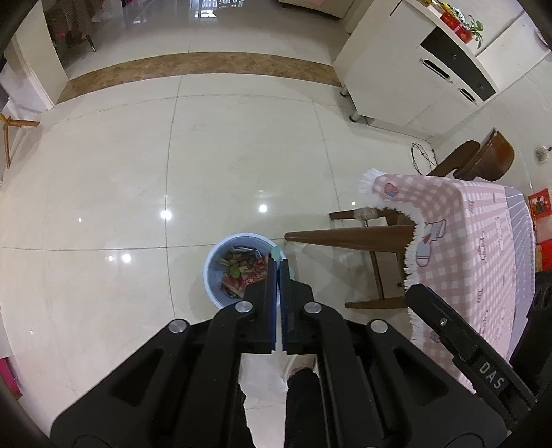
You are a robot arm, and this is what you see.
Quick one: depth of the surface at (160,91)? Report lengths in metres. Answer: 0.912 metres
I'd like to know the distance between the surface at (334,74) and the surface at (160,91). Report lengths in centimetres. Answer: 122.0 centimetres
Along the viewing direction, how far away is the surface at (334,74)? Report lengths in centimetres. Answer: 133.0 centimetres
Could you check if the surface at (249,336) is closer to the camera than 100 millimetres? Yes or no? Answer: yes
